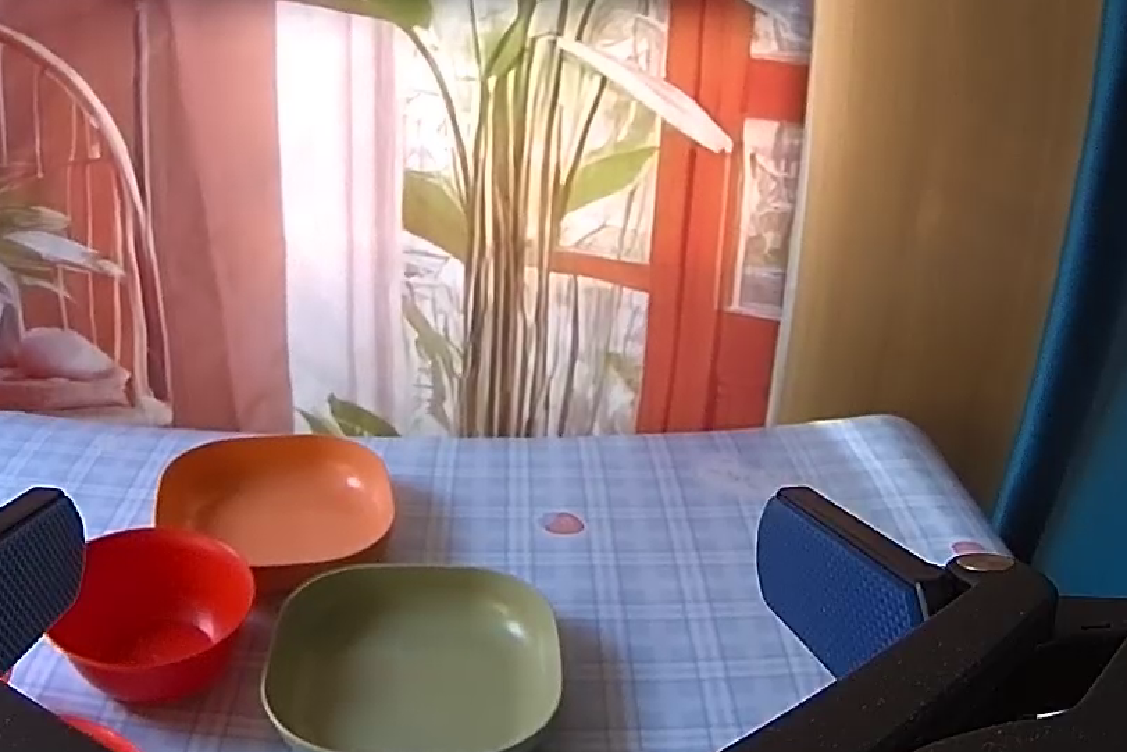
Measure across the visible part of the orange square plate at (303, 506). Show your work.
Actual size: about 15.0 cm
Edge pixels: (155, 521), (393, 506)
Apparent size = sqrt((393 - 155)^2 + (521 - 506)^2) = 238 px
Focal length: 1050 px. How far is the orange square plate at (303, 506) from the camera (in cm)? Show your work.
Distance = focal length * actual size / apparent size = 1050 * 15.0 / 238 = 66.2 cm
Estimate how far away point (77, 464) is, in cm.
71.2
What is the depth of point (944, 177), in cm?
79.5
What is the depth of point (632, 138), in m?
0.74
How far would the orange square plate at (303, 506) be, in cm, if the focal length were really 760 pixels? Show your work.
Distance = focal length * actual size / apparent size = 760 * 15.0 / 238 = 47.9 cm
